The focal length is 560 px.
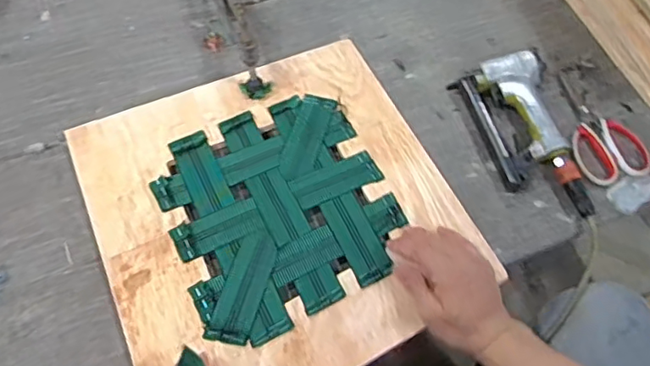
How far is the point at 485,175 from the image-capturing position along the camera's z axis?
71.7cm

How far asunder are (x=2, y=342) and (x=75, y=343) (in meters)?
0.074

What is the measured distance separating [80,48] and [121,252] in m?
0.358

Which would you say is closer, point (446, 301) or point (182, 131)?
point (446, 301)

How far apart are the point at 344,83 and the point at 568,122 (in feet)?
1.062

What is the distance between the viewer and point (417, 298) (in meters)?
0.597

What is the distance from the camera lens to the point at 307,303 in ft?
2.081

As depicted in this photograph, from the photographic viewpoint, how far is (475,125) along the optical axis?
0.747m

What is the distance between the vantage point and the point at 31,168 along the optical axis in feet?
2.457

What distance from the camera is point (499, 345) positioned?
0.553 metres

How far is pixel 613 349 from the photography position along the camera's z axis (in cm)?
59.7

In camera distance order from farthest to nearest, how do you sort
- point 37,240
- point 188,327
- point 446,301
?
point 37,240 → point 188,327 → point 446,301

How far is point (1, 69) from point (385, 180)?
0.570 metres

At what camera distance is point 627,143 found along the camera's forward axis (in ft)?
2.377

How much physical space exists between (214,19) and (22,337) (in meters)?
0.492

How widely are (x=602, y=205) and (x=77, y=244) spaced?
64.8 centimetres

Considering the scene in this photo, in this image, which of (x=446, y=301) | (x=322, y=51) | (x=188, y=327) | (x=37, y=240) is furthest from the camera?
(x=322, y=51)

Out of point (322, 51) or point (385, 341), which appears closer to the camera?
point (385, 341)

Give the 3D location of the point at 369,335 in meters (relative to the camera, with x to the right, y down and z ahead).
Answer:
(0.052, 0.163, 0.613)

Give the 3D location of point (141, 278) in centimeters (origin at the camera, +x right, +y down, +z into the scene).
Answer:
(-19.9, 10.4, 65.9)

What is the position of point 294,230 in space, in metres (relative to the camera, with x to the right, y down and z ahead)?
(-0.032, 0.054, 0.677)

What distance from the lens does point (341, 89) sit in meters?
0.769

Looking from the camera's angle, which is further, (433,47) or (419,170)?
(433,47)
